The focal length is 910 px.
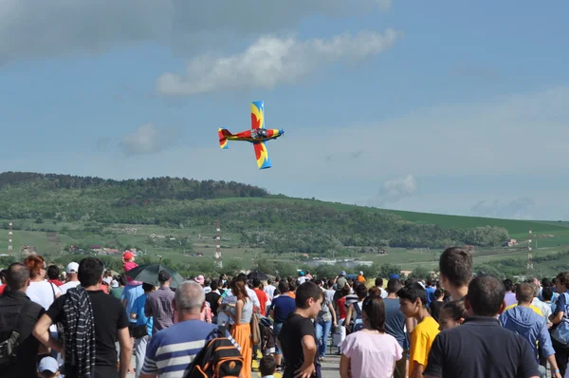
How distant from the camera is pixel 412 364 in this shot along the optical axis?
692cm

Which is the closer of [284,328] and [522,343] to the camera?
[522,343]

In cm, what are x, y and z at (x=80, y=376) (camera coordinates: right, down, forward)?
(-153, 141, 682)

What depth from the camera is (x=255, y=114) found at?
43344mm

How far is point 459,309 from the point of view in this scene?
6902 millimetres

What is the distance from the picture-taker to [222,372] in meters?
5.46

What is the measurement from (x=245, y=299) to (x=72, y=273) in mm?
2453

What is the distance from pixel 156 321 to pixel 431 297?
5.56 meters

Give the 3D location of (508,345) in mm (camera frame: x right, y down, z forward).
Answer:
(1247, 867, 5055)

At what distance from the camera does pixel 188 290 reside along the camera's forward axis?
5.79m

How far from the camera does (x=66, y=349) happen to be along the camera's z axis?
6.87m

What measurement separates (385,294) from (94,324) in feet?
31.3

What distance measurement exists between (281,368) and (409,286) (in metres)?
7.89

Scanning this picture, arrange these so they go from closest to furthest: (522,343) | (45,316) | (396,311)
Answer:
(522,343), (45,316), (396,311)

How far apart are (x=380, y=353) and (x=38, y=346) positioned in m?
2.94

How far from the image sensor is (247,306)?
1272 centimetres

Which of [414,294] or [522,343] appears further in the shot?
[414,294]

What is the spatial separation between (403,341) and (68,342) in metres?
5.06

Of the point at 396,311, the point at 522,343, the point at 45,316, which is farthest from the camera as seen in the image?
the point at 396,311

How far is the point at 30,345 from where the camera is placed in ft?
25.2

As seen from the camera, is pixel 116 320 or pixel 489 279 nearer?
pixel 489 279

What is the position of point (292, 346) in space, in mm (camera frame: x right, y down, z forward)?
(66, 1287, 7453)

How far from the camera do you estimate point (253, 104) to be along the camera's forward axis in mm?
42688
